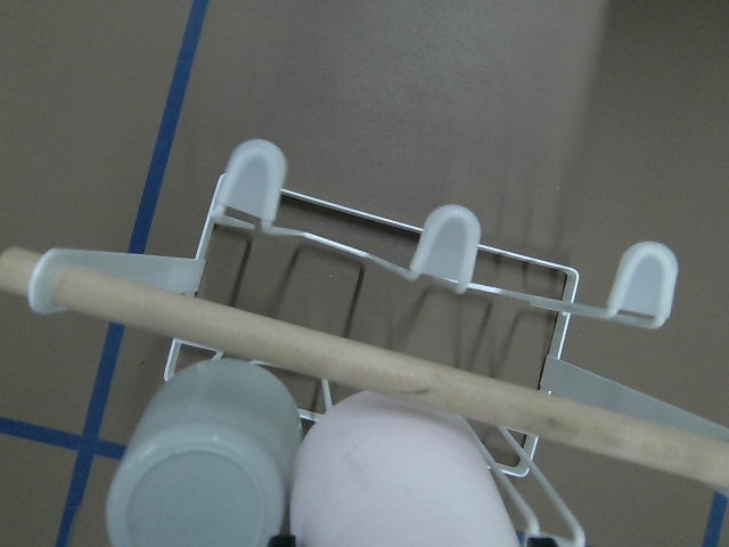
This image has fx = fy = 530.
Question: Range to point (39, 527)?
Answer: ~0.318 m

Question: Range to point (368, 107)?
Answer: ~0.330 m

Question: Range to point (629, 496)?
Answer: ~0.335 m

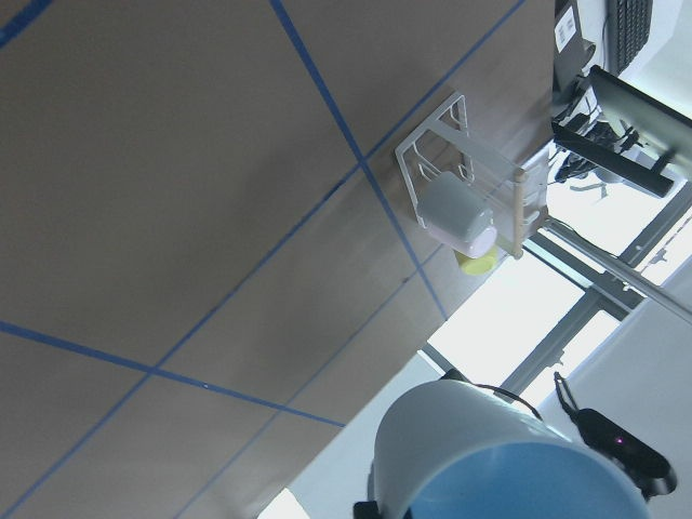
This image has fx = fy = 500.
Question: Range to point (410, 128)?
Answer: ~0.719 m

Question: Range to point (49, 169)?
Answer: ~0.414 m

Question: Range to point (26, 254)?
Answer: ~0.445 m

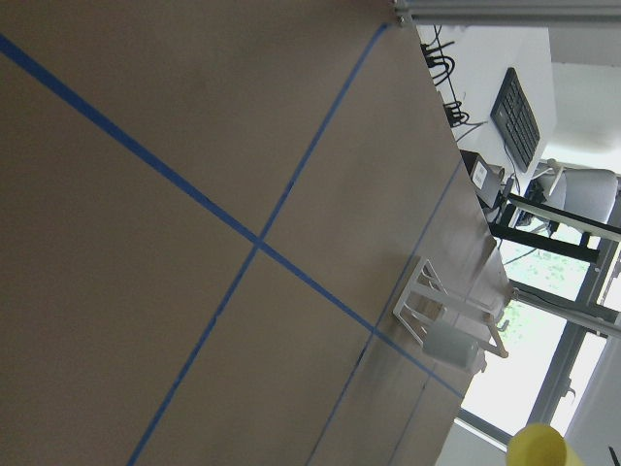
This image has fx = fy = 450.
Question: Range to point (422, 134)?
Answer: ~0.791 m

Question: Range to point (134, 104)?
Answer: ~0.397 m

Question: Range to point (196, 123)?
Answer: ~0.449 m

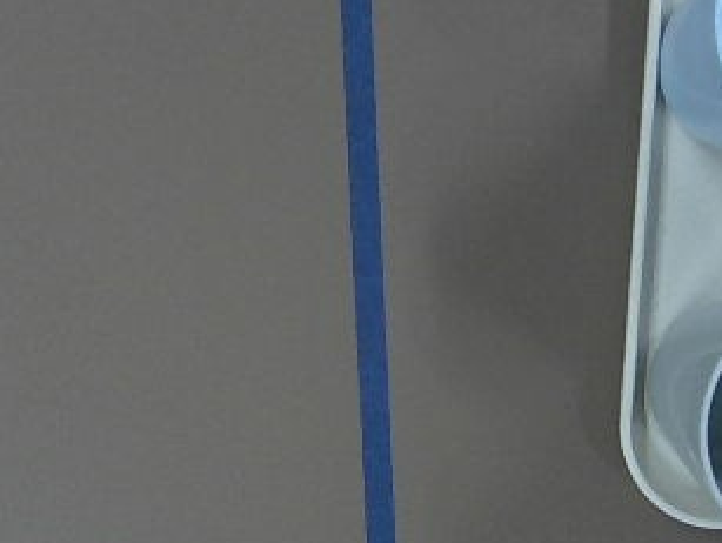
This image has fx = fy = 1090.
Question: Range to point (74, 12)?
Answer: ~0.354 m

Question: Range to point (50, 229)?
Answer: ~0.357 m

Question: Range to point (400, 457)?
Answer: ~0.364 m

